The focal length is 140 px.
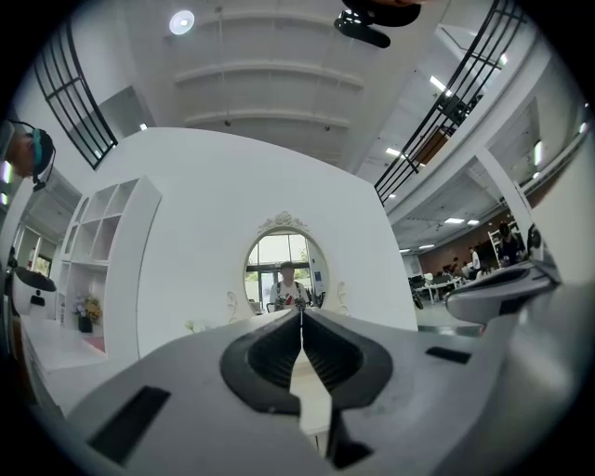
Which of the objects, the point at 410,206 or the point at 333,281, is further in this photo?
the point at 410,206

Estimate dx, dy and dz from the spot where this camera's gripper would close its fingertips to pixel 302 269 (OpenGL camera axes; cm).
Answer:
(1.6, -12.6, -70.5)

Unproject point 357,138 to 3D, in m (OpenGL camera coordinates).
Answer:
(1.868, 3.204, -3.688)

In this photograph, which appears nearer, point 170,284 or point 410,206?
point 170,284

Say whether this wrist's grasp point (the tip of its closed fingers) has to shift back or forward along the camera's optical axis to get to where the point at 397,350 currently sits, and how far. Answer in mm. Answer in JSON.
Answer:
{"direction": "back", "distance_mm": 67}

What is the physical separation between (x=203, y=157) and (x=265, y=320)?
1467 mm

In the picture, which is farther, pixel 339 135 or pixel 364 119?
pixel 339 135

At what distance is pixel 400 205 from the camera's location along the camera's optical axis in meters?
2.531

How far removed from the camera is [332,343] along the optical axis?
0.228 feet

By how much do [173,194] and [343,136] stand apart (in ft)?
16.257

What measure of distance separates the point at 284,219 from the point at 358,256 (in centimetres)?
52.1

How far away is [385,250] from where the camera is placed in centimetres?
93.8

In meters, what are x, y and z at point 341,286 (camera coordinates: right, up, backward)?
(0.237, -0.264, -0.729)

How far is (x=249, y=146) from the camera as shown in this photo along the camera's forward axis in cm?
115.1

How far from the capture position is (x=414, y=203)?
2214mm

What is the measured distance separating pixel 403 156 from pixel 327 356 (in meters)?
4.205

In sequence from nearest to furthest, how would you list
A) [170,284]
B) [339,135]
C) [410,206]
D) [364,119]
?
[170,284]
[410,206]
[364,119]
[339,135]

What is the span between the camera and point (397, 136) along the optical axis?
3.818 m

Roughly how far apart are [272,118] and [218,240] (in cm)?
431.9

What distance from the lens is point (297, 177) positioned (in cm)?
105.9

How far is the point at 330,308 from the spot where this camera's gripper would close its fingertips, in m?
0.663

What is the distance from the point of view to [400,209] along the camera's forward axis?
8.328 ft

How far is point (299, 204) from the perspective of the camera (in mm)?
933

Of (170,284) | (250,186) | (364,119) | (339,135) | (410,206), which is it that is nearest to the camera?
(170,284)

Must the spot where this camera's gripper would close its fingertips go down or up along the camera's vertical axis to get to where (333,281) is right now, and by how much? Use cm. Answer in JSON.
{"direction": "down", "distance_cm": 17.8}

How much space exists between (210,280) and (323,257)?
0.642 metres

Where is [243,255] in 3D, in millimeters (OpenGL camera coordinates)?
(-297, -88, -720)
